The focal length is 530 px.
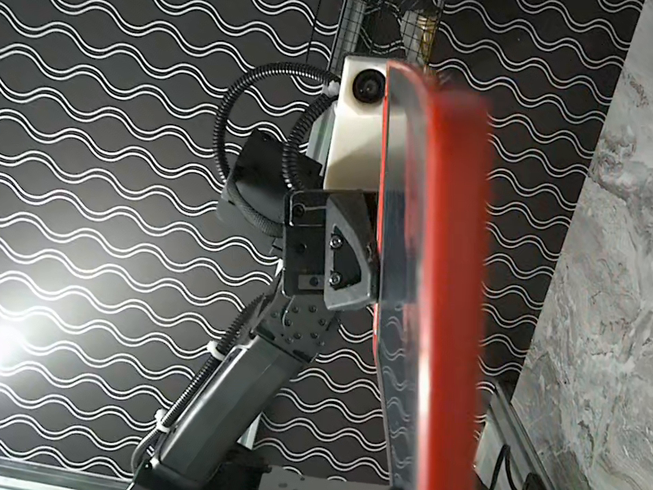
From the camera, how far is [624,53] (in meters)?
0.731

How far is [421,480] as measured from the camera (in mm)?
60

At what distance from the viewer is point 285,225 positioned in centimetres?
37.7

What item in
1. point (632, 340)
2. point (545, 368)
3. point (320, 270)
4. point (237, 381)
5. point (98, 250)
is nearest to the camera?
point (320, 270)

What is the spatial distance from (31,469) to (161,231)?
0.404 metres

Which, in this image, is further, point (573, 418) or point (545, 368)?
point (545, 368)

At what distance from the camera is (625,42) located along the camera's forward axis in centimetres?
72.7

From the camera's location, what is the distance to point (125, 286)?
0.867 meters

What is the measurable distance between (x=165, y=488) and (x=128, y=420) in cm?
45.0

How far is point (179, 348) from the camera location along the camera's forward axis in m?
0.884

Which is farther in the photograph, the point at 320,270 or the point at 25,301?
the point at 25,301

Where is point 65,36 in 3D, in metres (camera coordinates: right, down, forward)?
(-0.338, -0.265, 0.793)

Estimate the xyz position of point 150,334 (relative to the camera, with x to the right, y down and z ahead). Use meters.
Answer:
(-0.252, 0.123, 0.882)

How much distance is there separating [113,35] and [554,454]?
79.0 centimetres

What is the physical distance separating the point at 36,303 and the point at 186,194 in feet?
0.870

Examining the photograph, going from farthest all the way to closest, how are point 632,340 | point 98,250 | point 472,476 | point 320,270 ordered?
point 98,250 → point 632,340 → point 320,270 → point 472,476

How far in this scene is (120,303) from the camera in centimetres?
87.3

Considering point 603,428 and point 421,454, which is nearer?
point 421,454

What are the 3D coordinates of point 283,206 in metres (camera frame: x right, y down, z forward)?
(-0.025, -0.026, 0.378)

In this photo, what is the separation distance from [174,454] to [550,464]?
459 millimetres

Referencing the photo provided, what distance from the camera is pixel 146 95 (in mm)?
802

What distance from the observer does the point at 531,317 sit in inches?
32.91

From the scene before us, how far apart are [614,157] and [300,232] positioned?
1.719 ft
